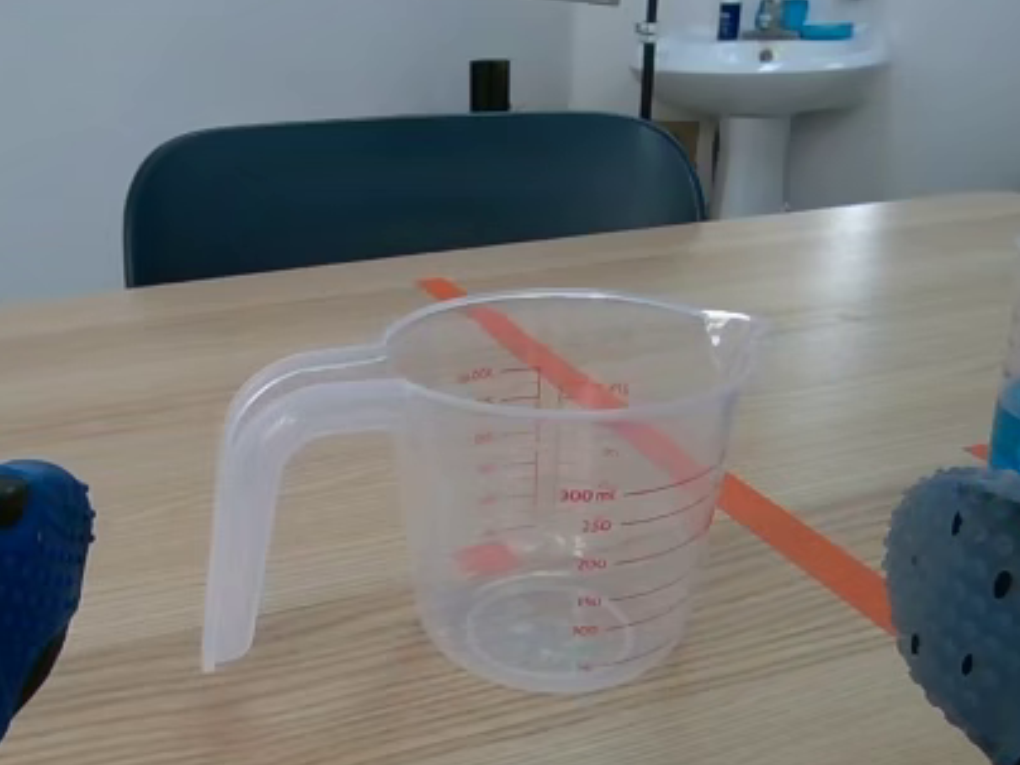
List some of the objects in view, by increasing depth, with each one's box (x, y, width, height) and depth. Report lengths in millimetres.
clear plastic measuring cup: [202, 290, 560, 402], 215 mm
dark blue chair: [124, 114, 580, 171], 732 mm
white pedestal sink: [654, 35, 235, 182], 2217 mm

